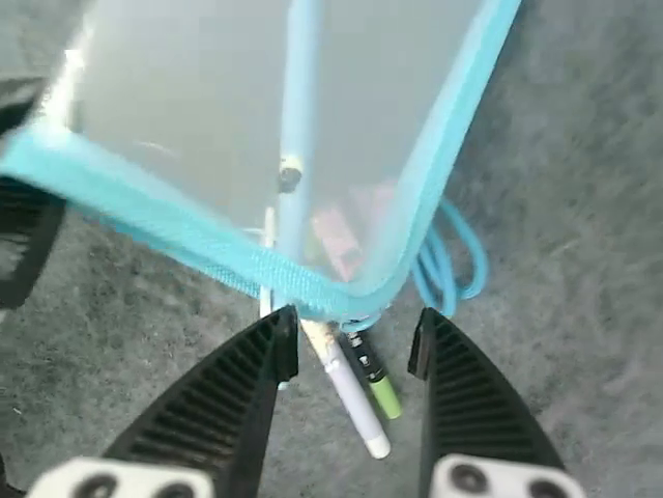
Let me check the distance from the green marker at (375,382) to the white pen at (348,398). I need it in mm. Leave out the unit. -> 18
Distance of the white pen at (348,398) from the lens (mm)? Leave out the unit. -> 258
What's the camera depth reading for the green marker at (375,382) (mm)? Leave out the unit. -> 253
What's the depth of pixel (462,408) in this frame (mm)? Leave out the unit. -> 93
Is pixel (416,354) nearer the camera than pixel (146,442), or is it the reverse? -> pixel (146,442)
